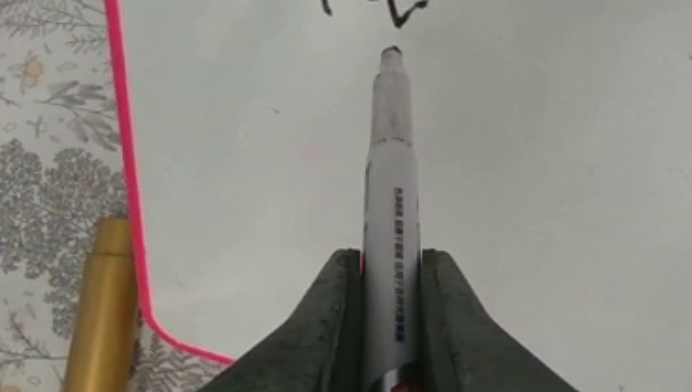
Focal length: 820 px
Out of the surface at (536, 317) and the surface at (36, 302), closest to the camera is the surface at (536, 317).
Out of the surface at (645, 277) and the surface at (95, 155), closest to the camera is the surface at (645, 277).
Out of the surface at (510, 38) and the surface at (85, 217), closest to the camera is the surface at (510, 38).
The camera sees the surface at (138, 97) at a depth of 0.326 metres.
